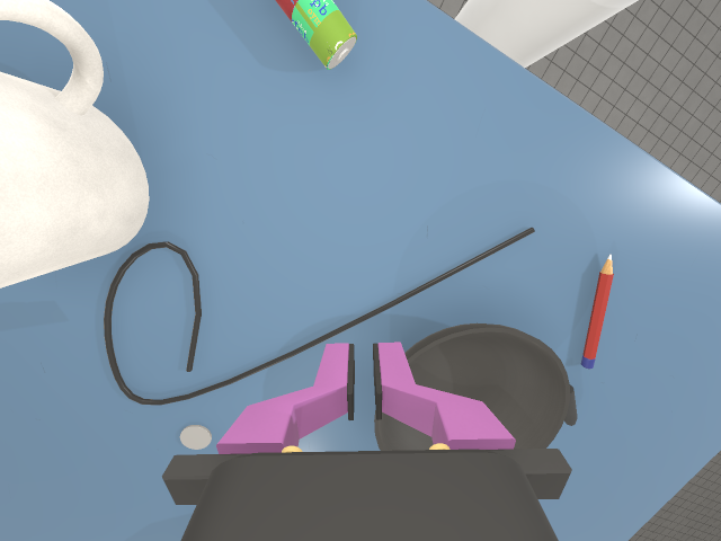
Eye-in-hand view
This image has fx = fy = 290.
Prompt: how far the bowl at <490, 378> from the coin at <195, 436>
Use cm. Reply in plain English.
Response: That's roughly 23.4 centimetres.

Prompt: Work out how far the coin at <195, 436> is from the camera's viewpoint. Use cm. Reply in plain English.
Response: Looks like 22.1 centimetres.

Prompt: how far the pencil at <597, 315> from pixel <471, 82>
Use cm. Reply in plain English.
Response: I'd say 18.6 centimetres.

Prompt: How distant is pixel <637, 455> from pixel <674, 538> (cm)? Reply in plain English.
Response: I get 228.8 centimetres.

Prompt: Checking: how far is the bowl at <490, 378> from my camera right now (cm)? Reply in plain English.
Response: Looks like 22.4 centimetres.

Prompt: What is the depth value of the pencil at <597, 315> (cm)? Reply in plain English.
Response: Depth: 21.1 centimetres.

